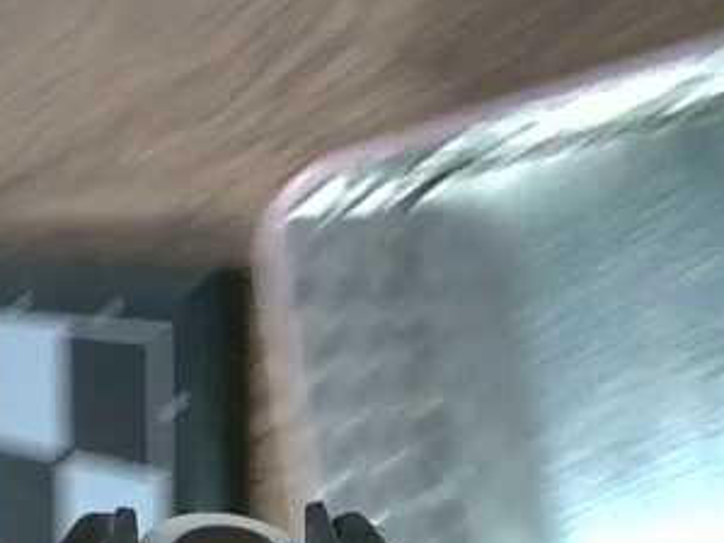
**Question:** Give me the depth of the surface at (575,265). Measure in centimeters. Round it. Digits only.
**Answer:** 17

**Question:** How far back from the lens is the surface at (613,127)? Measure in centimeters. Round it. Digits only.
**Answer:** 17

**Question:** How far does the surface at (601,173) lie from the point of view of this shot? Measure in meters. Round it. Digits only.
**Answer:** 0.17

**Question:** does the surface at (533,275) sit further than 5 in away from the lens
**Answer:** Yep.

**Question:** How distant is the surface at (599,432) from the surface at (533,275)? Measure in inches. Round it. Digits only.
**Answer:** 1

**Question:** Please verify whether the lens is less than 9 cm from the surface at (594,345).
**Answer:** Nope.

